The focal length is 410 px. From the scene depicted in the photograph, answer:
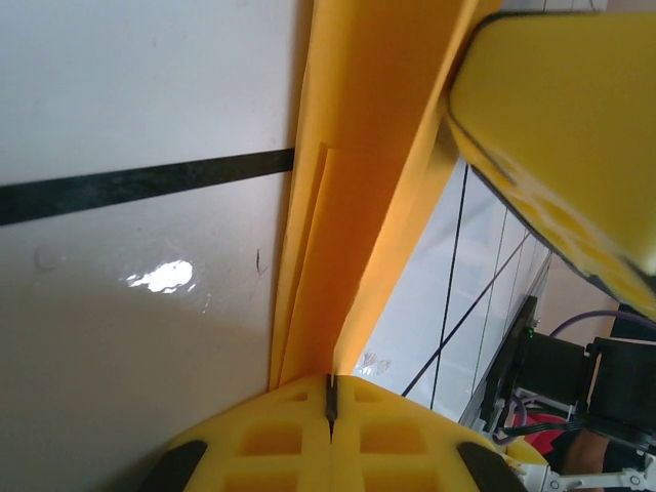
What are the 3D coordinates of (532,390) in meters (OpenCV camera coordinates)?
(0.205, 0.141, 0.399)

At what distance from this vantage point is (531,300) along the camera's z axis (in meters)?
0.493

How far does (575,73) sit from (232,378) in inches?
2.87

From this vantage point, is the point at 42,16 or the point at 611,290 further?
the point at 611,290

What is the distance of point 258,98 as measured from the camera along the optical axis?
64 mm

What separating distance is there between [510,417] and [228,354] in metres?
0.422

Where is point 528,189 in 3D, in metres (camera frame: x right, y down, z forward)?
(0.034, -0.010, 0.068)

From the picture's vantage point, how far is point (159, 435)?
63 millimetres

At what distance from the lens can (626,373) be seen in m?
0.359

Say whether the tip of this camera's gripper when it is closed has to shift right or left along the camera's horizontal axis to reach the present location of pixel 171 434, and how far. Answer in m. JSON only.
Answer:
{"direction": "left", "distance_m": 0.026}

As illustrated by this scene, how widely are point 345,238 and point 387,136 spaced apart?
20 mm

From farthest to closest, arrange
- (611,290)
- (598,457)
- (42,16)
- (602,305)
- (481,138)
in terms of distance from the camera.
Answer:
(602,305)
(598,457)
(611,290)
(481,138)
(42,16)

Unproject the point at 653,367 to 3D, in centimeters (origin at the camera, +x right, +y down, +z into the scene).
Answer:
(28.7, 10.4, 35.2)

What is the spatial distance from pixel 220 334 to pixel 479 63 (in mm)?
60

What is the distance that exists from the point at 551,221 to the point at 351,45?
49 mm

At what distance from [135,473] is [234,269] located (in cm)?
3.4

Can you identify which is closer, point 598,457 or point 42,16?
point 42,16

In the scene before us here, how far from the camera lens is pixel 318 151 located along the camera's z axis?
0.238ft

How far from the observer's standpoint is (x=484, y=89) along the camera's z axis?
0.202ft

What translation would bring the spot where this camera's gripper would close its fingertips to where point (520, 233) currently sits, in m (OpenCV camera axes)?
(0.156, -0.047, 0.233)

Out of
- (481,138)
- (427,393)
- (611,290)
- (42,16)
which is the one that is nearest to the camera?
(42,16)

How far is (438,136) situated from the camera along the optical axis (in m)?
0.077

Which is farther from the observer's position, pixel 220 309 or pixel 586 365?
pixel 586 365

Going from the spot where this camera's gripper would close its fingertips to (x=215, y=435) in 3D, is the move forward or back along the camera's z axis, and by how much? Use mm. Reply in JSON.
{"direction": "back", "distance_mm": 27}

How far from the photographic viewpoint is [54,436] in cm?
4.9

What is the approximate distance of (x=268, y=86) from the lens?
0.065 m

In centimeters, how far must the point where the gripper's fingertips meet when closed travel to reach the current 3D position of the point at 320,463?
3.5
